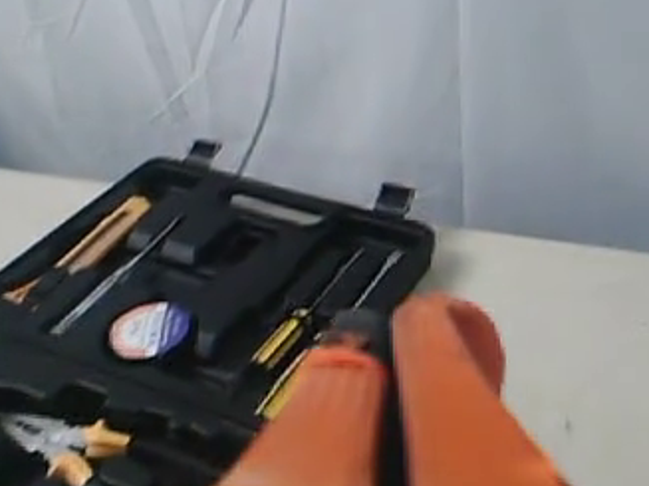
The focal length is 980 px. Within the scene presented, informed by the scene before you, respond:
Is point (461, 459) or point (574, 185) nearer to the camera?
point (461, 459)

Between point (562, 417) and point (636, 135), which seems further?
point (636, 135)

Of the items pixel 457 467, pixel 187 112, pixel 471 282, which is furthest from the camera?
pixel 187 112

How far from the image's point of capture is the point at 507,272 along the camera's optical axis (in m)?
0.729

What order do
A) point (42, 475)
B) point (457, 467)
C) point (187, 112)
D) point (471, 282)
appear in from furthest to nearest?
point (187, 112) → point (471, 282) → point (42, 475) → point (457, 467)

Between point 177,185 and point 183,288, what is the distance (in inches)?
5.35

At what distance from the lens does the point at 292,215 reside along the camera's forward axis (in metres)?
0.783

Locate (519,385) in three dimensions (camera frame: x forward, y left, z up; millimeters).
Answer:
(636, -125, -91)

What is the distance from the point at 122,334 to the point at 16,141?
0.447m

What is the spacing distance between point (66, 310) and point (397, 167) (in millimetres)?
314

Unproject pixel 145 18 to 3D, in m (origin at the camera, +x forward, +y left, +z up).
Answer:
(0.876, 0.161, 0.201)

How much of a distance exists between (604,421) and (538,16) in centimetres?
30.4

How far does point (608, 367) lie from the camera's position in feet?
2.098

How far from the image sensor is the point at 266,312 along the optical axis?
69.4 cm

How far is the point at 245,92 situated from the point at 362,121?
11.4 centimetres

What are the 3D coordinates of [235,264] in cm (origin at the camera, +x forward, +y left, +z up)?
(74.0, 6.6, -1.5)

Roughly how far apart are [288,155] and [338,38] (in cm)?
13.9

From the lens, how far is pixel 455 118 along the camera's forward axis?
0.808 metres

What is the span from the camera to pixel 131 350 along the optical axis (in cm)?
64.8

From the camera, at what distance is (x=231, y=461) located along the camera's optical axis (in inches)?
22.97

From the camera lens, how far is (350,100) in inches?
33.12

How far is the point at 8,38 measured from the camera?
95.2 centimetres

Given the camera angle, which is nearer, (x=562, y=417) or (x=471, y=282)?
(x=562, y=417)
